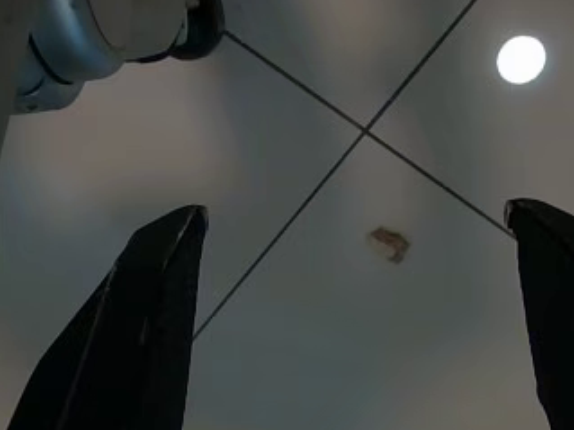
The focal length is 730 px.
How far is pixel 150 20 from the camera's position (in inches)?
11.98

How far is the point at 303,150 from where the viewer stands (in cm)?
65.8

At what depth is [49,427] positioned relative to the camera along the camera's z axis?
7.3 centimetres

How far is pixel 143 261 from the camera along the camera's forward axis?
9.4 cm

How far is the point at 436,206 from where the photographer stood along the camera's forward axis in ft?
2.243

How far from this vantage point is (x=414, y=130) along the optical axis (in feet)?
2.112

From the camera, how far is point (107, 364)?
0.260 ft

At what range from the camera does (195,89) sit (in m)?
0.625

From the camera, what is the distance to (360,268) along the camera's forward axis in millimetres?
704

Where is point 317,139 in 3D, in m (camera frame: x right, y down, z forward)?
(0.027, -0.069, 0.654)
